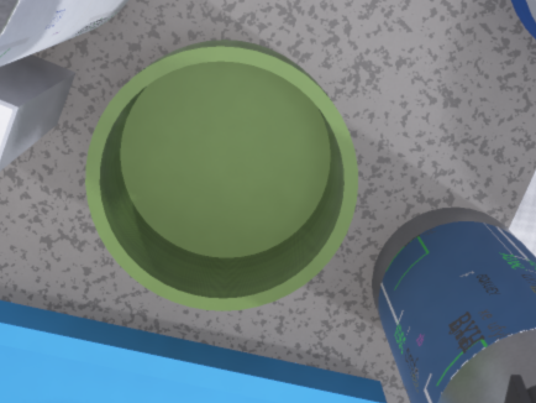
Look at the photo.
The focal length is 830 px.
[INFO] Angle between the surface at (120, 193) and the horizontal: 87°
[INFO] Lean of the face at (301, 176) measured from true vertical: 90°
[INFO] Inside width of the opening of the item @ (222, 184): 0.064 m
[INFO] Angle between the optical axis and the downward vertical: 16°
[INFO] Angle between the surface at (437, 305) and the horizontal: 90°
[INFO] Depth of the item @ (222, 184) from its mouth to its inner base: 0.030 m
